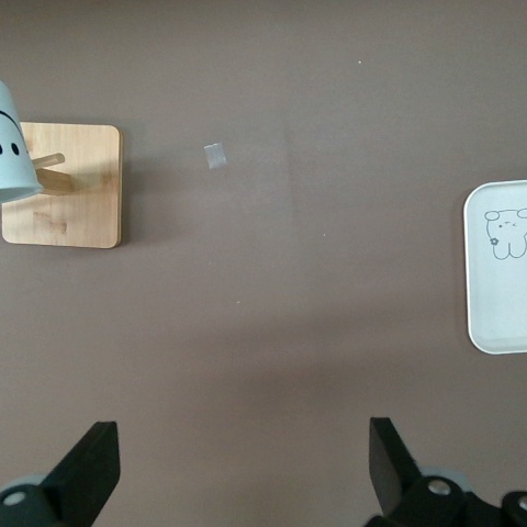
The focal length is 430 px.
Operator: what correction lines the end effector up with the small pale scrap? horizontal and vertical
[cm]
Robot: left by 6.6 / up by 18.0
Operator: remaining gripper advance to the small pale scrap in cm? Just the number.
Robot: 40.7
